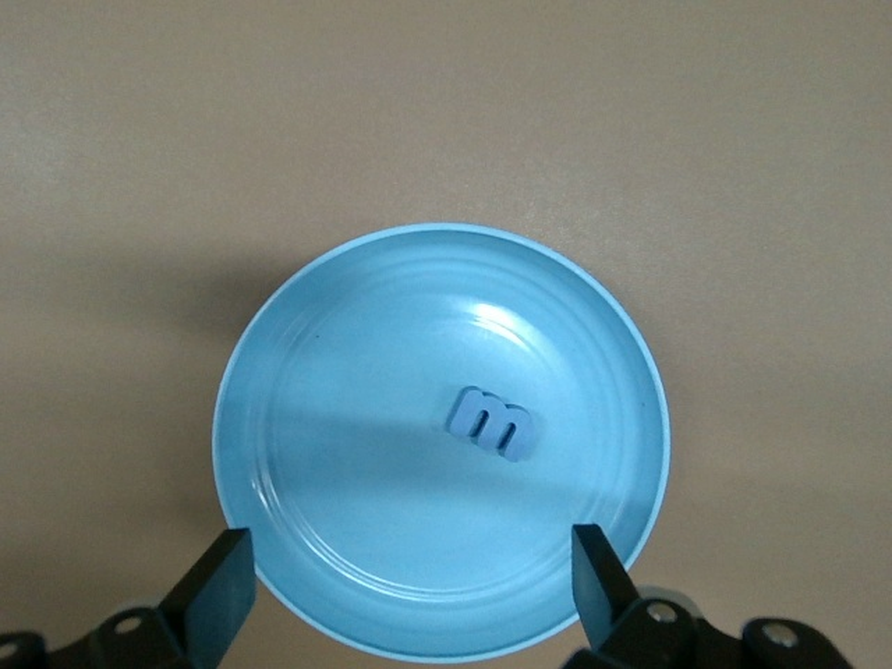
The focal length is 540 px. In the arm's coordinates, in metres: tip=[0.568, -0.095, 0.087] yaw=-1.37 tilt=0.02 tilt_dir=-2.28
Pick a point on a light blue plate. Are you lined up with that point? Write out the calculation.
Light blue plate: pixel (441, 397)
Spot straight below the gripper: (421, 441)
Gap right in the picture ≈ 0.009 m
Gap up in the picture ≈ 0.021 m
Picture right, in the arm's axes = (cos(yaw), sin(yaw)) = (cos(-1.37), sin(-1.37)) = (0.199, -0.980)
Picture up, in the arm's axes = (-sin(yaw), cos(yaw)) = (0.980, 0.199)
Move = gap right × picture right + gap up × picture up = 0.009 × (0.199, -0.980) + 0.021 × (0.980, 0.199) = (0.022, -0.005) m
New position = tip + move = (0.568, -0.095) + (0.022, -0.005) = (0.590, -0.100) m
Length of the move = √(0.022² + (-0.005)²) = 0.023 m
Lined up (within 0.02 m)? 0.023 ≥ 0.02, so no
